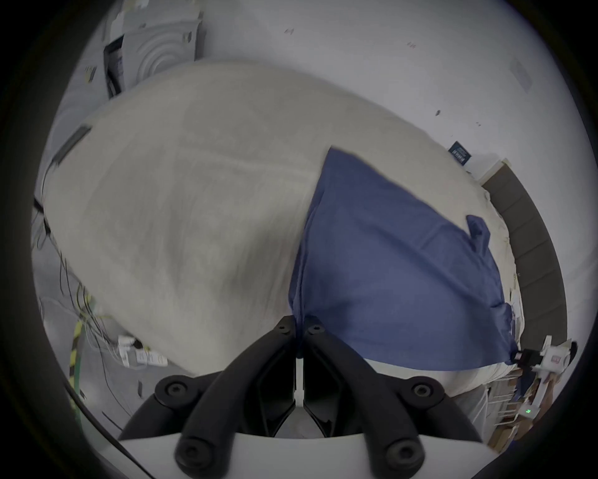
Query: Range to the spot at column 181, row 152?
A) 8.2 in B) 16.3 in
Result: A) 8.2 in
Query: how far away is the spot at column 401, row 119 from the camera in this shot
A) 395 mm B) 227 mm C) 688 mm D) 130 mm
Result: C) 688 mm
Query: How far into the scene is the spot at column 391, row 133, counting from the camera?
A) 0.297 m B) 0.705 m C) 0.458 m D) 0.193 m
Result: C) 0.458 m
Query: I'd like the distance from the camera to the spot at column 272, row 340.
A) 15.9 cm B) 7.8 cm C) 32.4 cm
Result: B) 7.8 cm
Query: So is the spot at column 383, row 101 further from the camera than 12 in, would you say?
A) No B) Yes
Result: B) Yes
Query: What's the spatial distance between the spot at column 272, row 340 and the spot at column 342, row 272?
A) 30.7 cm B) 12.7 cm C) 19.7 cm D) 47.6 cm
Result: B) 12.7 cm
